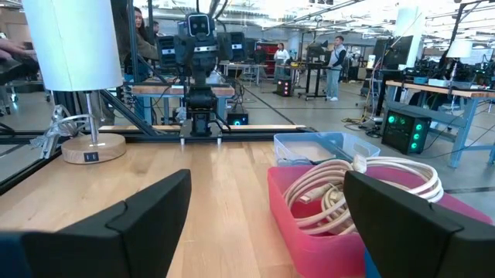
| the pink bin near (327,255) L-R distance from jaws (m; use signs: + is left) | -0.082 |
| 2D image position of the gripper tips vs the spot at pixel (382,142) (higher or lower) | lower |
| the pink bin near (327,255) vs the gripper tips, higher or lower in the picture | lower |
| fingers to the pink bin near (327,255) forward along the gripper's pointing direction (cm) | 12.6 |
